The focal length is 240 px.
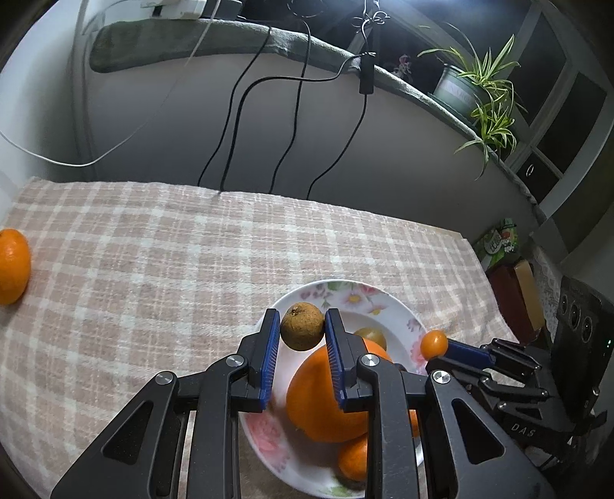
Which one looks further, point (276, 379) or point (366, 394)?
point (276, 379)

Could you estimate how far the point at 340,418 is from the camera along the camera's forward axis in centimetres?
10.4

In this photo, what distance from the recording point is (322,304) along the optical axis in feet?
0.625

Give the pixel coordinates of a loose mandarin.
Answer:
(13, 264)

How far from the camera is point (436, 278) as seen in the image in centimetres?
30.6

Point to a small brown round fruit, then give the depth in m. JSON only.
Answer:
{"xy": [302, 325], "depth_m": 0.117}

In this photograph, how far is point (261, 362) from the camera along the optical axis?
0.259 ft

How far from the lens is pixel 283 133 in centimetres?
35.1

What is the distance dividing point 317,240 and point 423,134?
1.052 feet

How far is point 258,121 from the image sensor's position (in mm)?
325

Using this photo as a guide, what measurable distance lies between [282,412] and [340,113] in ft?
1.301

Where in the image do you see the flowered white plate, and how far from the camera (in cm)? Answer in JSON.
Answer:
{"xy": [398, 306], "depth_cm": 20.5}

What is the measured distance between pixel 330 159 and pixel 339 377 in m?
0.398

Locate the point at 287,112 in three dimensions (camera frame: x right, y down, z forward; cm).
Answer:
(-2.4, -22.3, 32.2)

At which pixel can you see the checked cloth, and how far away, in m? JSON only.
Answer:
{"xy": [173, 250], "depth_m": 0.194}

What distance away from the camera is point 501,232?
24.39 inches

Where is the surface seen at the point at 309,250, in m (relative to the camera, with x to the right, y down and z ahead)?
(0.008, -0.005, 0.253)

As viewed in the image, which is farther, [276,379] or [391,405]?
[276,379]

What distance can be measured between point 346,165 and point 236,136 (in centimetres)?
20.6

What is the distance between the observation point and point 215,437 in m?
0.045

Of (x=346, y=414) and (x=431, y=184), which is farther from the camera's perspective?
(x=431, y=184)
